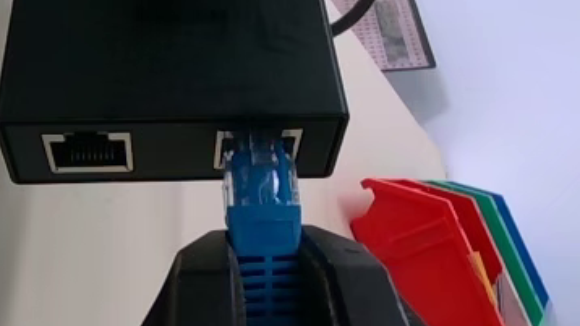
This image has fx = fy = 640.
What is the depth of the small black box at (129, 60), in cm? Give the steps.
Real span: about 6.3 cm
Opposite edges: (4, 60), (336, 60)
Span in the image = 336 - 4 = 332 px
Distance from the camera = focal length * real span / span in the image = 640 * 6.3 / 332 = 12.1 cm
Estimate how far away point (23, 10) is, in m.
0.122
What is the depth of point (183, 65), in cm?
11.9
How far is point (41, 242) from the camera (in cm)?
23.1
